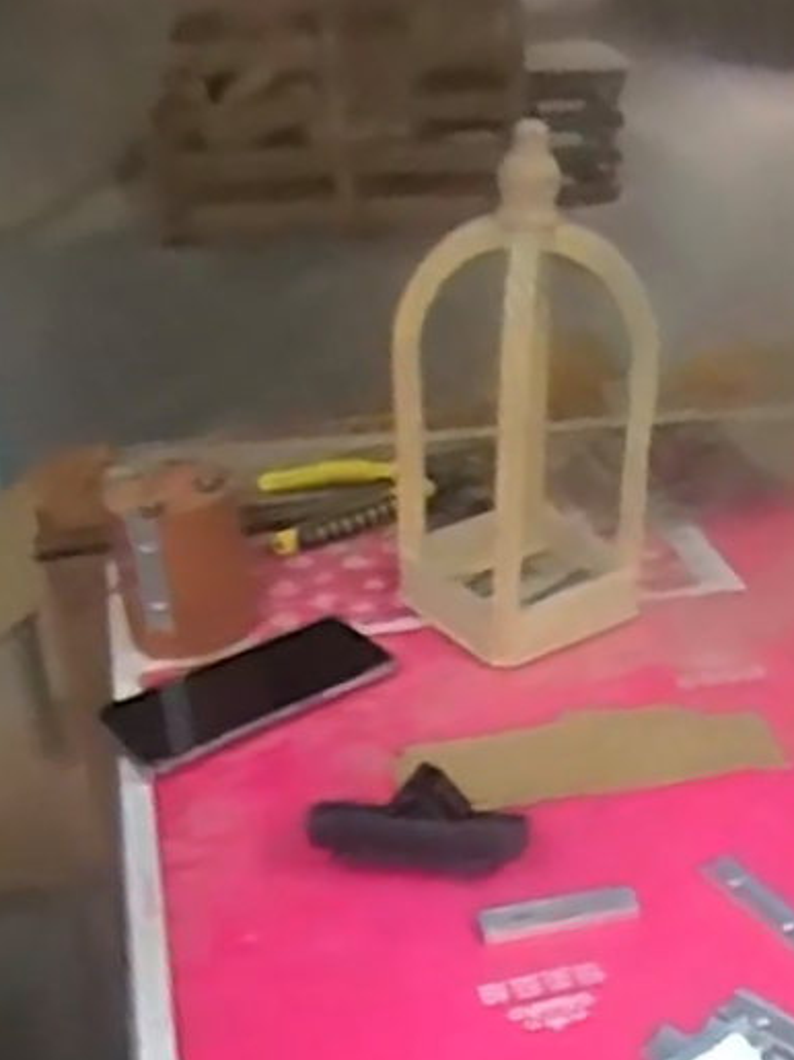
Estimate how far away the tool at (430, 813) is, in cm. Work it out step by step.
Edge pixels: (308, 810), (528, 831)
Real size across the view ≈ 11.5 cm
Apparent size = √((528 - 308)² + (831 - 810)²) = 221 px
Focal length ≈ 1440 px
Distance from the camera = focal length × real size / apparent size = 1440 × 11.5 / 221 = 74.9 cm
